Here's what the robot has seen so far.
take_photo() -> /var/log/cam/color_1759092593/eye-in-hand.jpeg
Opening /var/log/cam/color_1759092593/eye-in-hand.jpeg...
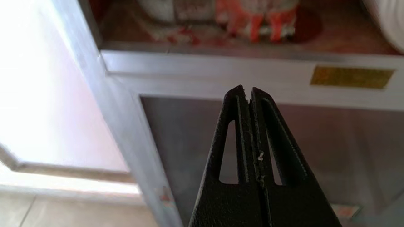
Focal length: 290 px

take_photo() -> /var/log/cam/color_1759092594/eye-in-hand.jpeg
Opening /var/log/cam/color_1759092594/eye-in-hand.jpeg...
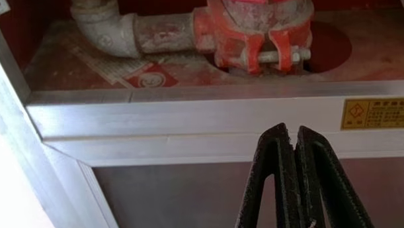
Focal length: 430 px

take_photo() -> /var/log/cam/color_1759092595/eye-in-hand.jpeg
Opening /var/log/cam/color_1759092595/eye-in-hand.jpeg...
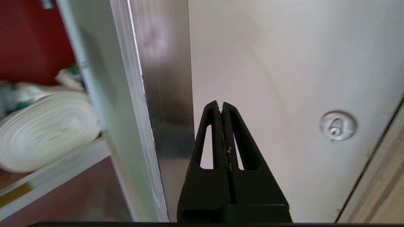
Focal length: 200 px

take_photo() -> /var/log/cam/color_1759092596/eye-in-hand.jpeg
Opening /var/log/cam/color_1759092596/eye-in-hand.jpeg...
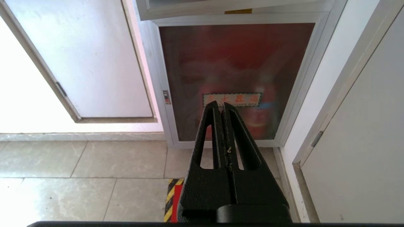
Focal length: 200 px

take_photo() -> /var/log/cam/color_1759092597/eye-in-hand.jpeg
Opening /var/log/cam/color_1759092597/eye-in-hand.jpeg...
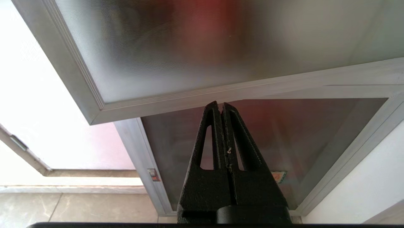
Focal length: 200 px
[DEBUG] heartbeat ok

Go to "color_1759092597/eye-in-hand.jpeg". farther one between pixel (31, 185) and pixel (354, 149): Pixel (31, 185).
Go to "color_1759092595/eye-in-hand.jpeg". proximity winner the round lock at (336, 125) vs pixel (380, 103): Pixel (380, 103).
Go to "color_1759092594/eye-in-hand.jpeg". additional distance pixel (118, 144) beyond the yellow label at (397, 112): 0.054 m.
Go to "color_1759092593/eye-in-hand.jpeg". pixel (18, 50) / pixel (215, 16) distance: 0.548 m.
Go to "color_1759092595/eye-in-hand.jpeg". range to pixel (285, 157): 0.425 m.
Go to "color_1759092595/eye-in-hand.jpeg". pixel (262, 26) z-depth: 0.357 m.
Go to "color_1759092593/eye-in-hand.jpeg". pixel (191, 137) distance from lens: 0.491 m.
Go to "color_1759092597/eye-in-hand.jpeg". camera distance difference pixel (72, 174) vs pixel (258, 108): 0.640 m.
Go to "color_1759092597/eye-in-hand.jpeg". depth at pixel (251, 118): 0.485 m.
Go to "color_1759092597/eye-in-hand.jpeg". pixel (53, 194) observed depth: 1.205 m.
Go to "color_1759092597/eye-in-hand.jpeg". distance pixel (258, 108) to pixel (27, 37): 0.662 m.
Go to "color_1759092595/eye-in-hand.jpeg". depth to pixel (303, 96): 0.356 m.
